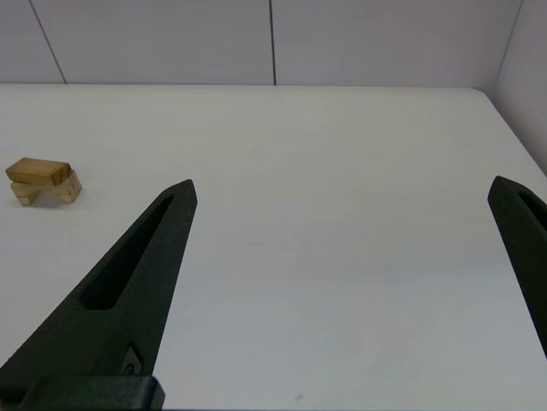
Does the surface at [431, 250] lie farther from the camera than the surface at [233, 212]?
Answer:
No
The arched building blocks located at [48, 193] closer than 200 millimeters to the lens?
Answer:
No
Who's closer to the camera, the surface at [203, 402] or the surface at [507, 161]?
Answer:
The surface at [203, 402]
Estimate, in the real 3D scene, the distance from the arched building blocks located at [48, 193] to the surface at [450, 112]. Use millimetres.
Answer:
About 570 millimeters
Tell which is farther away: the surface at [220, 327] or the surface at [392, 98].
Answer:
The surface at [392, 98]
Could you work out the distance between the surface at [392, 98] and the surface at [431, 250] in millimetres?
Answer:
About 344 millimeters
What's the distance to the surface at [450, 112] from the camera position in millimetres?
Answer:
About 579 millimeters
